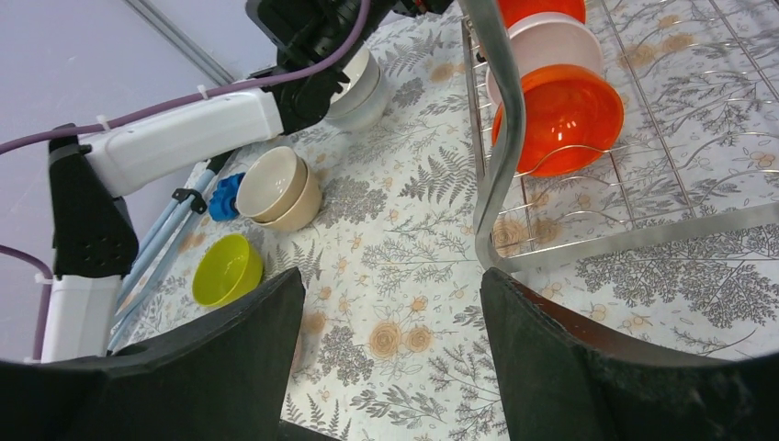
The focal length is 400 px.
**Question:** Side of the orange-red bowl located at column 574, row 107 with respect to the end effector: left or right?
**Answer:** I'm going with right.

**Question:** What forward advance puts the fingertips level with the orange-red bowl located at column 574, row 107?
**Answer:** 9.0 inches ahead.

